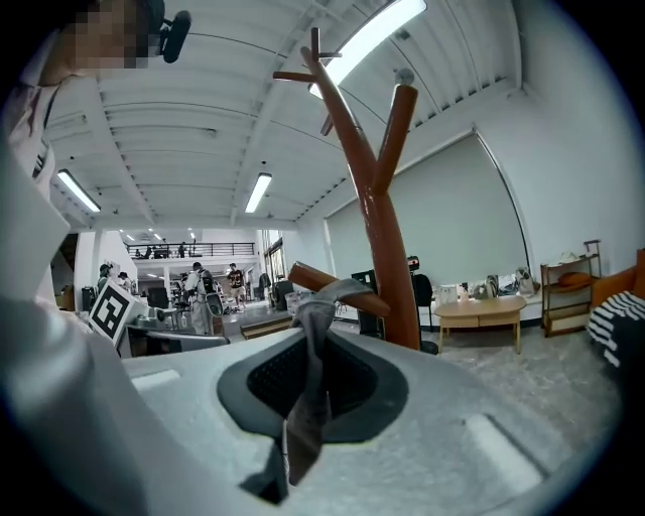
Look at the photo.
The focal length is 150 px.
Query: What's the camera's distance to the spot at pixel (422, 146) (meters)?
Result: 1.72 m, roughly.
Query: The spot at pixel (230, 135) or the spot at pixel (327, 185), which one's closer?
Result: It looks like the spot at pixel (230, 135) is nearer.
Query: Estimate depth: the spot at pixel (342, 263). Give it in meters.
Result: Around 3.54 m.
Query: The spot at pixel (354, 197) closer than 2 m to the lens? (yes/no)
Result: no
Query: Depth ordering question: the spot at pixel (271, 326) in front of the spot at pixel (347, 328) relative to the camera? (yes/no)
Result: no
